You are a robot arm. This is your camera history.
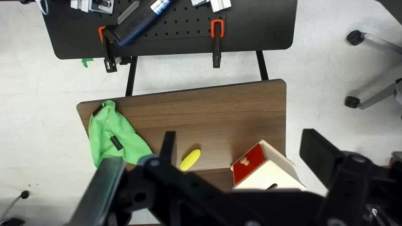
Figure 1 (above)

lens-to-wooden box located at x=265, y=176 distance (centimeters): 57.3
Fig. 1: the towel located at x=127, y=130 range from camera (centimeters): 70.5
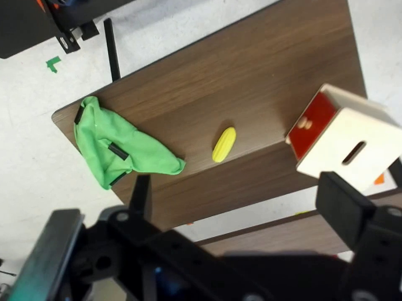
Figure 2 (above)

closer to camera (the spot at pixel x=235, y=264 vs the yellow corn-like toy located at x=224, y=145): spot at pixel x=235, y=264
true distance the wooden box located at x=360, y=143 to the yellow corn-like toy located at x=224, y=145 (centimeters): 25.0
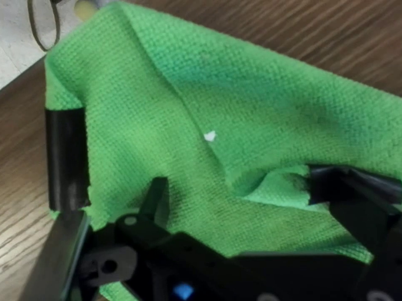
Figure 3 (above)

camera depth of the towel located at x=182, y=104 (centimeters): 13.6
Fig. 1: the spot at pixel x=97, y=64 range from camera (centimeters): 133.6
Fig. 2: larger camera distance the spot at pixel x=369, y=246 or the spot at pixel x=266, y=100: spot at pixel x=266, y=100
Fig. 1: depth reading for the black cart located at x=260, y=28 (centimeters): 54.6
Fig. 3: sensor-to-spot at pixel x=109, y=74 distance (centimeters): 12.8
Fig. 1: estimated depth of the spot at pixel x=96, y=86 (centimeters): 139.5
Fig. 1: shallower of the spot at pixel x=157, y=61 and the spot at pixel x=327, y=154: spot at pixel x=327, y=154
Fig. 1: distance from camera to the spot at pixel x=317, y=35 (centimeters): 115.7
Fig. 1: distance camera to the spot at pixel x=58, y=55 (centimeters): 59.8
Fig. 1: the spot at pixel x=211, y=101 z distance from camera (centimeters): 64.8
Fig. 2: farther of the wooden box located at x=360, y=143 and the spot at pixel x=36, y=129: spot at pixel x=36, y=129
